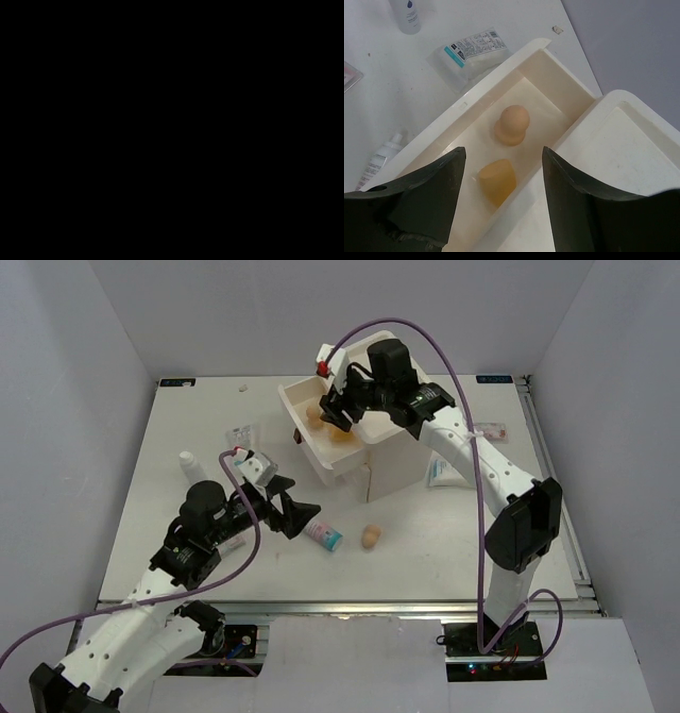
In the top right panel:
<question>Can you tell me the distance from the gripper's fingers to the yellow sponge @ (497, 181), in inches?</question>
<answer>It measures 3.2 in.</answer>
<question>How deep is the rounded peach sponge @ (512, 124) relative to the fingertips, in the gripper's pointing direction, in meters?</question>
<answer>Approximately 0.078 m.</answer>
